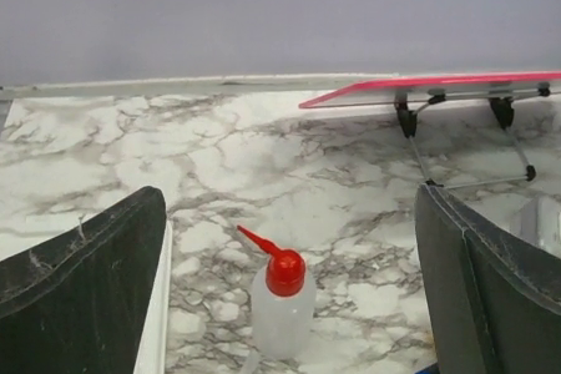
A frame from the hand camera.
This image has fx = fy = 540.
Is the bottle on the left or right of the gripper as seen in the photo? Tell me briefly.
Answer: The bottle is positioned to the gripper's left.
How far in the gripper's pointing direction does the bottle lie beyond the fingertips? A rough figure will do. Answer in a sentence.
Answer: Projected onto the approach axis, the distance from the fingertips to the bottle comes to 4 inches.
